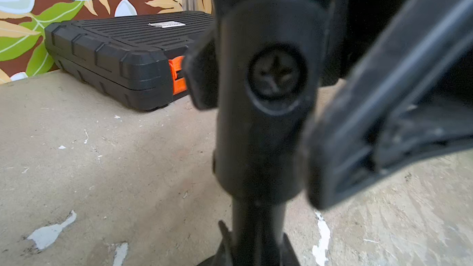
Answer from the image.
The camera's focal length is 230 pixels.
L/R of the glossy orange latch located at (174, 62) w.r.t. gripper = left
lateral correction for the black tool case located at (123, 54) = left
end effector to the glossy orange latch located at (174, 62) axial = 26.2 centimeters
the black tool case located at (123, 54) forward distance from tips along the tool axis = 23.9 centimeters
